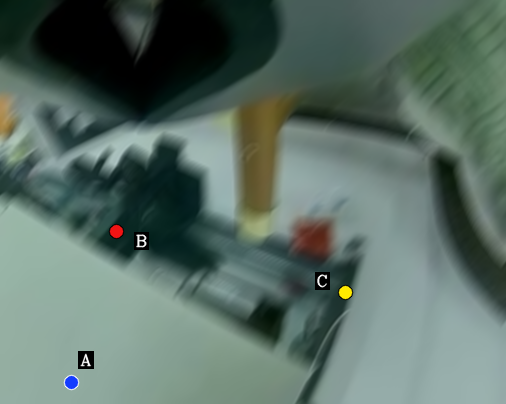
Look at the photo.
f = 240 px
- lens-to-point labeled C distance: 0.720 m
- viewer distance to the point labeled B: 0.921 m
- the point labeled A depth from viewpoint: 0.411 m
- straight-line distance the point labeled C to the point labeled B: 0.884 m
